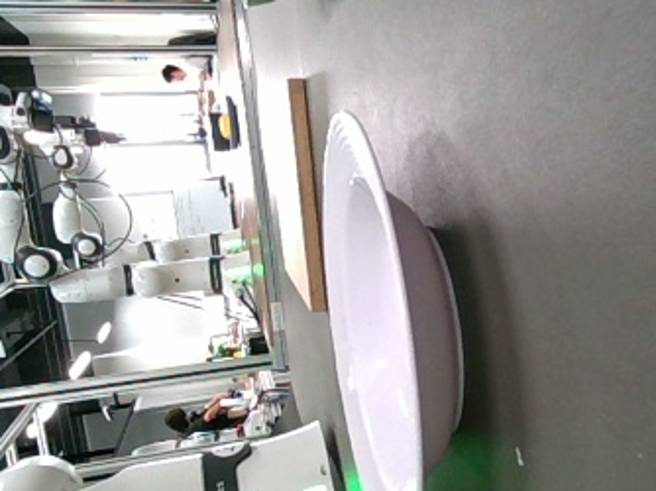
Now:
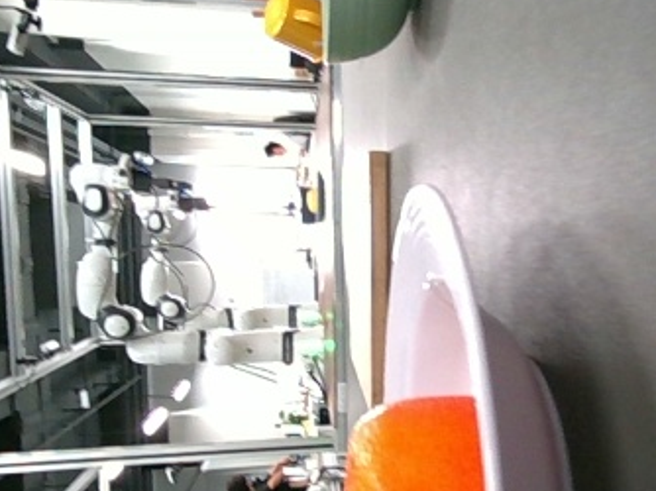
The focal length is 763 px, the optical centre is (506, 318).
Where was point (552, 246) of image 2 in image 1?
[433, 145]
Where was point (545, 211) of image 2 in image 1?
[427, 122]
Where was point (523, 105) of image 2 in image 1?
[408, 48]
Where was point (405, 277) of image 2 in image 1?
[334, 180]
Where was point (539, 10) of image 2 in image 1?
out of view
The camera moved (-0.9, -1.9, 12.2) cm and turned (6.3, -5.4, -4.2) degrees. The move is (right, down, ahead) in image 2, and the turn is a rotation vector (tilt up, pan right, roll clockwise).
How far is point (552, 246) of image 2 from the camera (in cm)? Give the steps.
In image 1: (433, 145)
Lens distortion: small
With the camera's turn undone = (433, 145) rotated by (-6.3, 5.4, 4.2) degrees = (515, 230)
Disparity in x = 515 - 552 = -37 px
Pixels from centre = 515 - 506 = 9 px
Depth = (focal length * move right - pixels from centre * move ahead) / disparity = (763 * (-0.9) - 9 * 12.2) / (-37) = (-686.7 - 109.8) / (-37) = -796.5 / (-37) = 21.5 cm
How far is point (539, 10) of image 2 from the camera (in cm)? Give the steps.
In image 1: out of view, so can't triangulate
Estimated depth: about 23.2 cm
